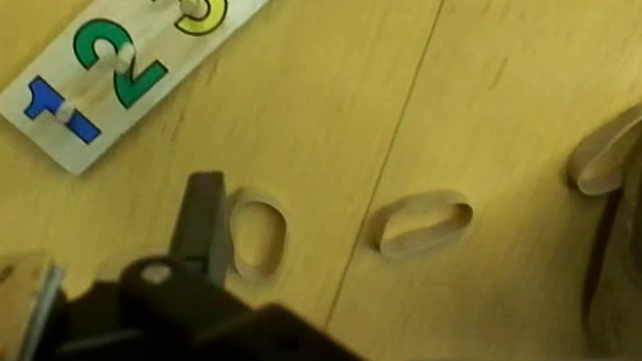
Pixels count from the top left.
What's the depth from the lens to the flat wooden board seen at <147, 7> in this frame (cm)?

Around 32.7 cm.

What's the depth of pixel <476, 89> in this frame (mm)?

Around 367 mm.

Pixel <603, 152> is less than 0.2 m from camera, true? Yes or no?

No.

